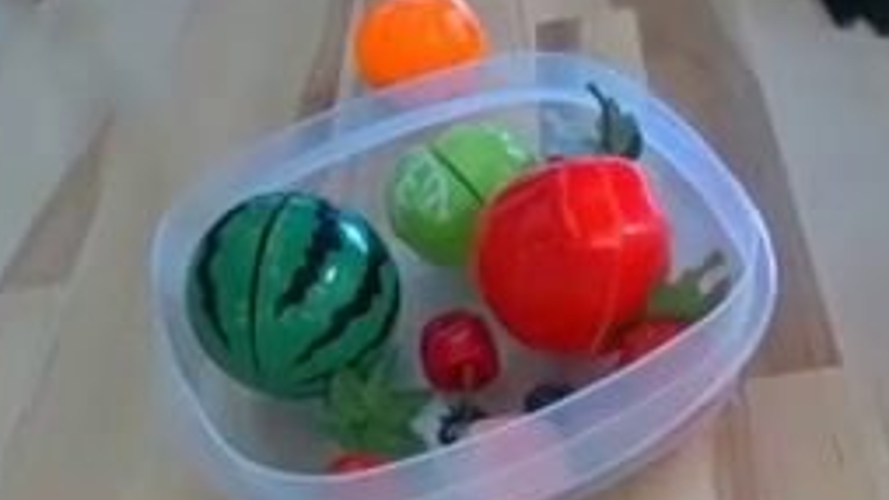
Please check if the striped melon's width goes beyond 3 cm. Write 1 for yes and 0 for no.
Answer: 1
